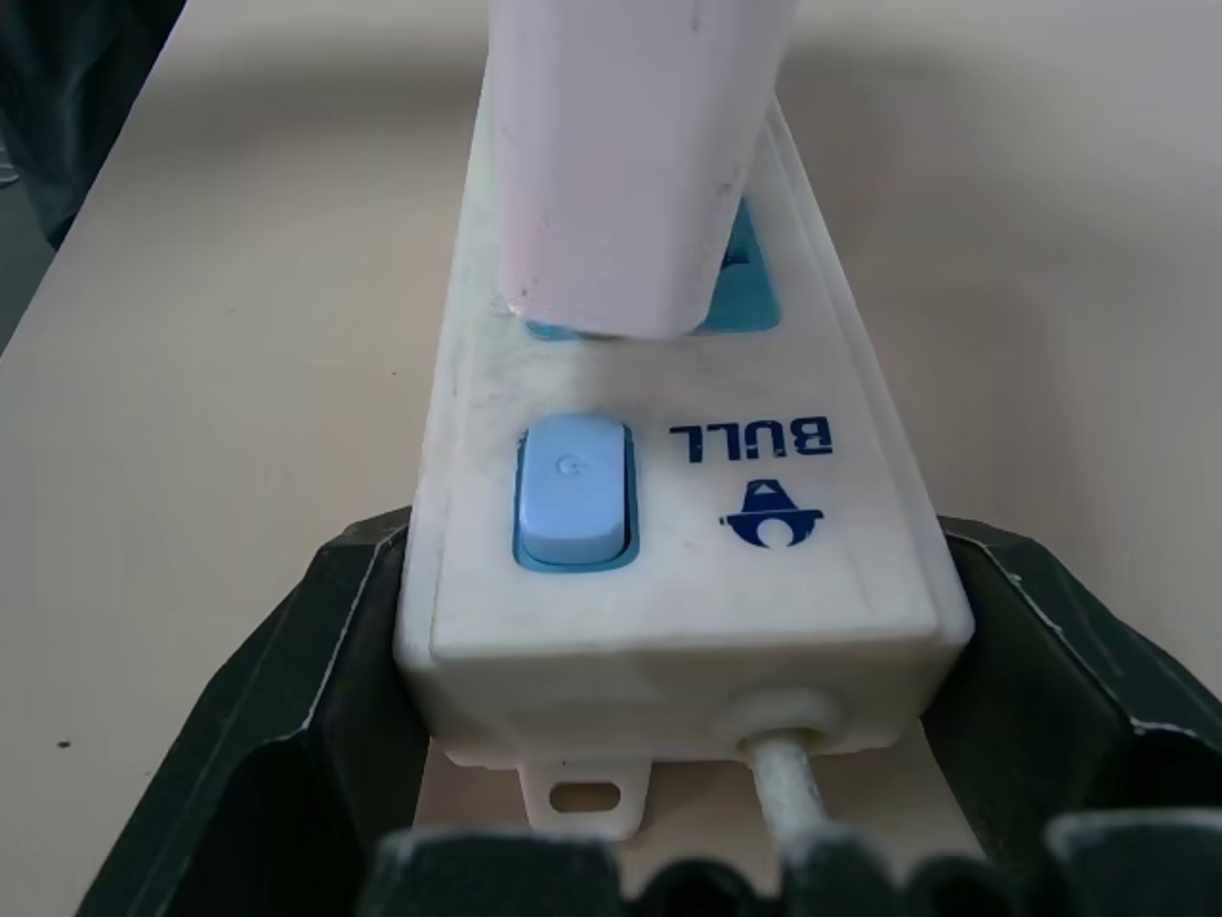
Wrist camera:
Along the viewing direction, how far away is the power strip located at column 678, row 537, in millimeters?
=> Roughly 76mm.
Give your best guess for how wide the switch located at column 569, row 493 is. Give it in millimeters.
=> Roughly 11mm.
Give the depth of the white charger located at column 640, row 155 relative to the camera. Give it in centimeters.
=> Roughly 7.0cm.
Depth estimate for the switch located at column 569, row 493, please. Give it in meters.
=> Roughly 0.078m.
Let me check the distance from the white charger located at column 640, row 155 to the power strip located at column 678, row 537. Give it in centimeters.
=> Roughly 3.7cm.
